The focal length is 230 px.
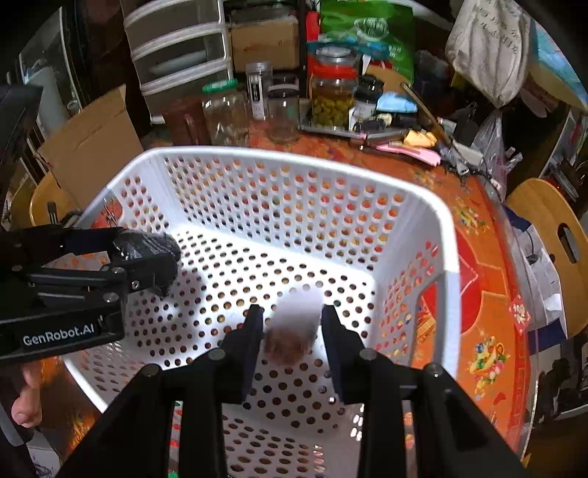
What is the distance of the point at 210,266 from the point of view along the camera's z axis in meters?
0.246

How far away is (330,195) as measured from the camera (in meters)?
0.181

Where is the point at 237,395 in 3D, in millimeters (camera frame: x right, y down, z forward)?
(-18, 48, 63)

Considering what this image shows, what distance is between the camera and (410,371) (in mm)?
68

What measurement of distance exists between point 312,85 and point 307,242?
0.350 meters

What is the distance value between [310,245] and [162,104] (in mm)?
488

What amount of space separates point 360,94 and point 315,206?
15.11 inches

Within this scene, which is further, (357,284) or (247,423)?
(357,284)

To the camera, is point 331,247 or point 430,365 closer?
point 430,365

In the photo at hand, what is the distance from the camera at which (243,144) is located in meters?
0.374

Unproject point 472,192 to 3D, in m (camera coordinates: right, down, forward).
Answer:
(0.358, -0.120, 0.329)

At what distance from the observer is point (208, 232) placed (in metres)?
0.273

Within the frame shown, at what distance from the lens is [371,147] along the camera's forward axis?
375 millimetres

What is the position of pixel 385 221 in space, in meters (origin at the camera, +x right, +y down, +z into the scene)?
(0.079, -0.026, 0.176)

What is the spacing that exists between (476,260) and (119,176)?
466 mm

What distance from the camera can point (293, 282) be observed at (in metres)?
0.232

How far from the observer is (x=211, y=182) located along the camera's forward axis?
21.7 cm

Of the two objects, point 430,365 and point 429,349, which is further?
point 429,349

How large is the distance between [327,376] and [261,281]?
0.386 feet

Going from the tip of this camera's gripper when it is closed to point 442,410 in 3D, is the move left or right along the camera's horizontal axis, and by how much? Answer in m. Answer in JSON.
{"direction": "right", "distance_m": 0.045}

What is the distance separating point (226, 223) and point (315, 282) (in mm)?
123

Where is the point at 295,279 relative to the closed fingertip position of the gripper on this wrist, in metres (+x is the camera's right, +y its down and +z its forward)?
(0.003, -0.008, 0.107)

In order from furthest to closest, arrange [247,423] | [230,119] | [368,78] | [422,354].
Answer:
1. [368,78]
2. [230,119]
3. [422,354]
4. [247,423]

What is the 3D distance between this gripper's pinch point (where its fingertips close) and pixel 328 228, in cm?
10.6

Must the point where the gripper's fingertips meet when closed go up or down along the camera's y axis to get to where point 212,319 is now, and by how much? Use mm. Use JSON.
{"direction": "down", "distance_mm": 32}

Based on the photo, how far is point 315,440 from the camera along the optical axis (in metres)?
0.144

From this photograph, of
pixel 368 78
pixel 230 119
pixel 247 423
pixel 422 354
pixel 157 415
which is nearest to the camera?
pixel 157 415
